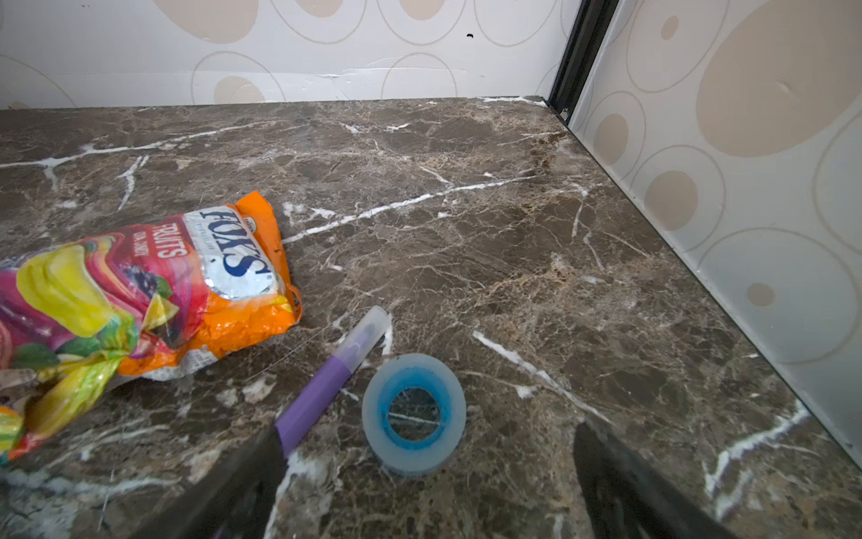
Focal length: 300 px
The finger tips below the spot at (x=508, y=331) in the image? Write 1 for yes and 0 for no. 1.
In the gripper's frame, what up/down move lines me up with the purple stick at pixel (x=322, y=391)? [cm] Down by 3 centimeters.
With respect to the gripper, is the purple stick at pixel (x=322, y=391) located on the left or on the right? Left.
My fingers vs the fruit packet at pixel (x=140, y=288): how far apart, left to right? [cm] Left by 13 centimeters.
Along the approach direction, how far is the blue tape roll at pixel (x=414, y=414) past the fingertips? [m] 0.05 meters.
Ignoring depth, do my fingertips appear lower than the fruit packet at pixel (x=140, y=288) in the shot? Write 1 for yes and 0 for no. 1.
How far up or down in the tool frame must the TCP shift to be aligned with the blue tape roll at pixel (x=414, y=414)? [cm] Down by 5 centimeters.
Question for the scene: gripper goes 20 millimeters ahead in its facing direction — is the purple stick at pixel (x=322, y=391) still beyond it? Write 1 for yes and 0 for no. 1
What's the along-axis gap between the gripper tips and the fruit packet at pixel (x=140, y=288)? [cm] 5 centimeters.
